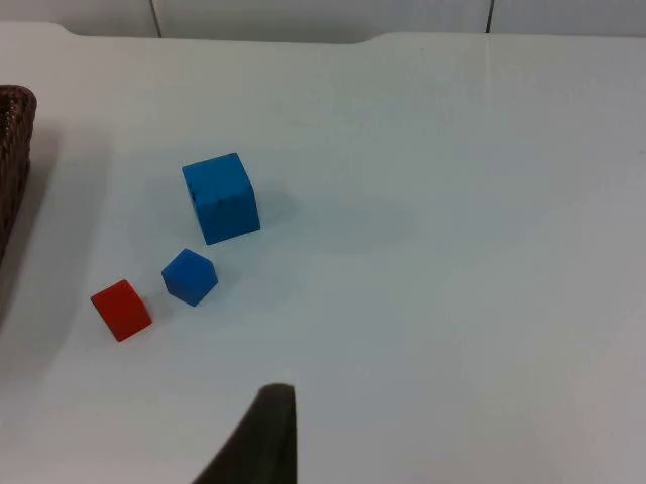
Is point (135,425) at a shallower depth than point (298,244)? yes
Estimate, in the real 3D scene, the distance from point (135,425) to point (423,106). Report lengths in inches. ~16.4 in
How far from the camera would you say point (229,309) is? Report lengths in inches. ~18.9 in
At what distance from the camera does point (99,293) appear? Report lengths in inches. ~18.0 in
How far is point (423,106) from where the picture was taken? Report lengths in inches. ~25.1 in
